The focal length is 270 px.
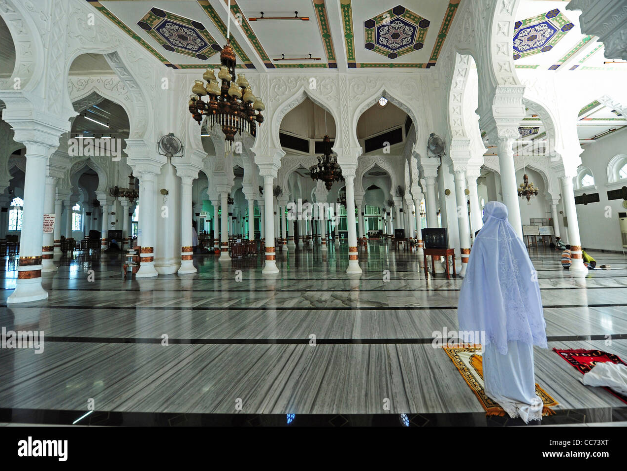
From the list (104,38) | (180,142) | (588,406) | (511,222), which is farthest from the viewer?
(180,142)

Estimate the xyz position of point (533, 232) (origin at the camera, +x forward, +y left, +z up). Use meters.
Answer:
(13.09, -10.59, 0.16)

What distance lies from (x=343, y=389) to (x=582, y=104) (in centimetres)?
858

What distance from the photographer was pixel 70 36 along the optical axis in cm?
445

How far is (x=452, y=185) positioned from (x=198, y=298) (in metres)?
6.08

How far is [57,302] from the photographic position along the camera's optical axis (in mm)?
3976

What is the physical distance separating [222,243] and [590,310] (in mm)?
9444

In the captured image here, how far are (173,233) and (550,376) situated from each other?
23.6 feet

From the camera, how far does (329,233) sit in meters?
21.2

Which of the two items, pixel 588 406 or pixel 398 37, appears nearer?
pixel 588 406

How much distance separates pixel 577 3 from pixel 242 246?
10.6 metres

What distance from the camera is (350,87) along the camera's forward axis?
6666mm

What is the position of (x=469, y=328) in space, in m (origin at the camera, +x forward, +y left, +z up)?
(1.47, -0.84, -0.50)

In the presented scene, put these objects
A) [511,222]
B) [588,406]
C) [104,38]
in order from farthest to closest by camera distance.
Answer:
[104,38], [511,222], [588,406]

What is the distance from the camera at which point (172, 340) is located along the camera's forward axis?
246 centimetres

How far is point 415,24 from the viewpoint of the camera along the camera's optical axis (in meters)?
5.22

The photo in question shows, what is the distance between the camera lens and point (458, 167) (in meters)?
5.79

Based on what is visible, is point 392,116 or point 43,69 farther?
point 392,116

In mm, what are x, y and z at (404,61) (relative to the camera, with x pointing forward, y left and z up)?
(6250, -2081, 3987)

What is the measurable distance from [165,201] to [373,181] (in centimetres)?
1585

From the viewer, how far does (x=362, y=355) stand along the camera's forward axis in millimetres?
2071

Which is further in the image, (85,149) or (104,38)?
(85,149)

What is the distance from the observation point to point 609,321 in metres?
2.63
